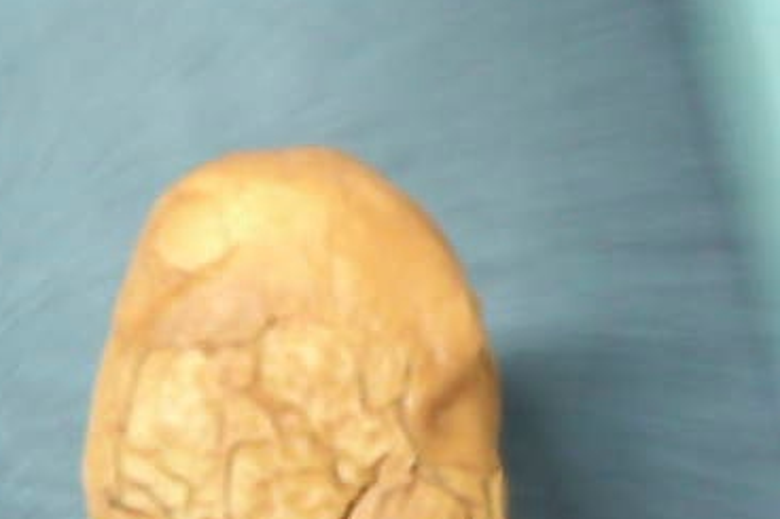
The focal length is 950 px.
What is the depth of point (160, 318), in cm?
9.7
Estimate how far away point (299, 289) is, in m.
0.10
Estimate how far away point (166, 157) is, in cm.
21.9
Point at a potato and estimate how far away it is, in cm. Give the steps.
Pixel: (295, 479)
Opposite edges: (87, 502), (503, 502)
Apparent size = 503 − 87 = 416 px
Actual size ≈ 4.3 cm
Distance = focal length × actual size ÷ apparent size = 950 × 4.3 ÷ 416 = 9.8 cm
